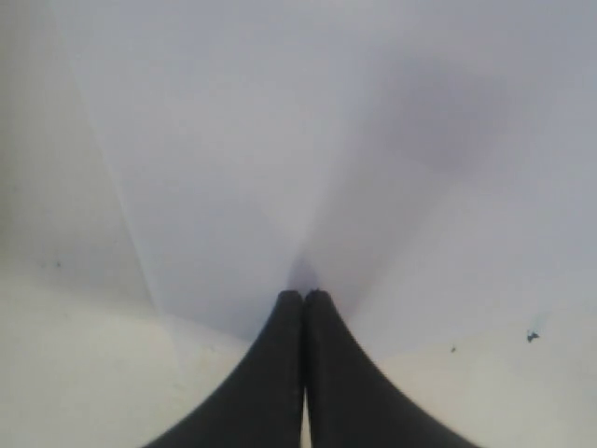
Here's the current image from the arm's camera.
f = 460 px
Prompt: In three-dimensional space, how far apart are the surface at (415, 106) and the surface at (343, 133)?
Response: 20 millimeters.

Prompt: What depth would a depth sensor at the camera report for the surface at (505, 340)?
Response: 130 millimeters.

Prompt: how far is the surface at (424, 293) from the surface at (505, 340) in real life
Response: 27 millimeters.

